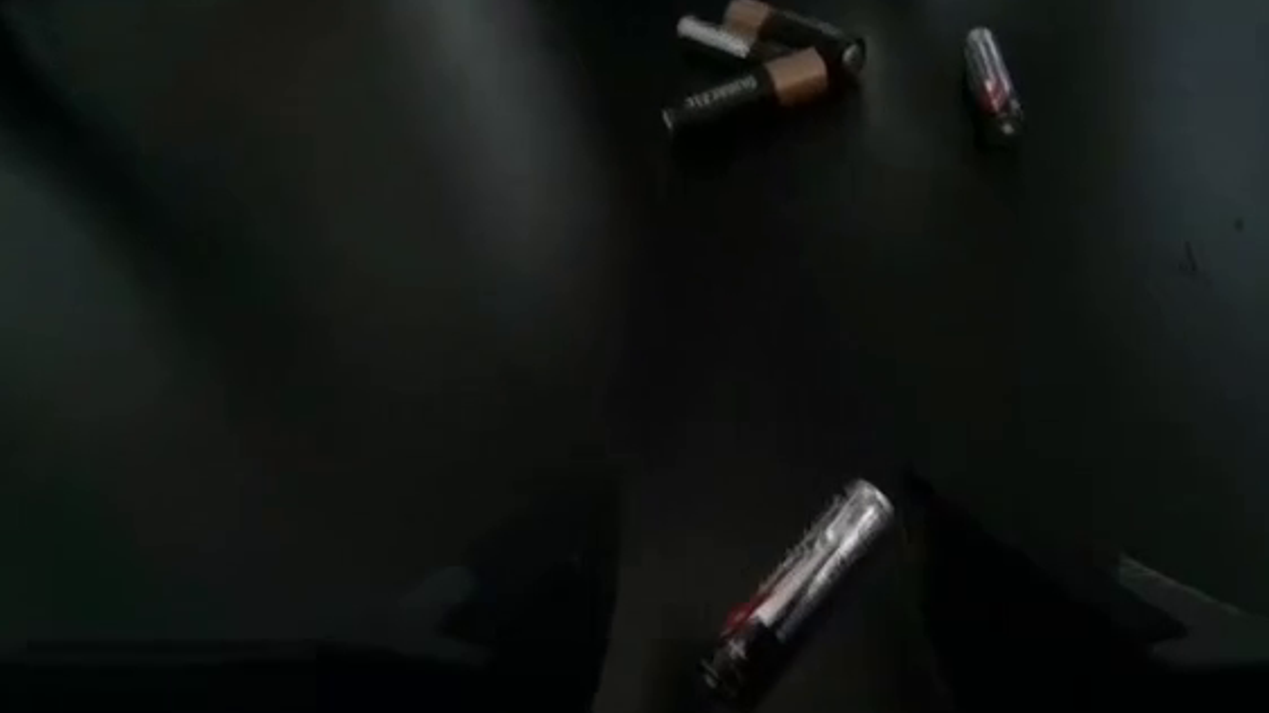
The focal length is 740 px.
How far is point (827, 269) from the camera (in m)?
0.181
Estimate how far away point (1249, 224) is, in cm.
17.0
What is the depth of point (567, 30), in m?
0.279
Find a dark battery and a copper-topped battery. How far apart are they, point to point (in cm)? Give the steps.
Dark battery: pixel (764, 626), depth ≈ 12.9 cm
Copper-topped battery: pixel (755, 19), depth ≈ 23.3 cm
Offset in the image plane ≈ 15.6 cm
Depth offset = 23.3 − 12.9 = 10.4 cm
Distance = √(offset in the image plane² + depth offset²) = √(15.6² + 10.4²) = 18.7 cm
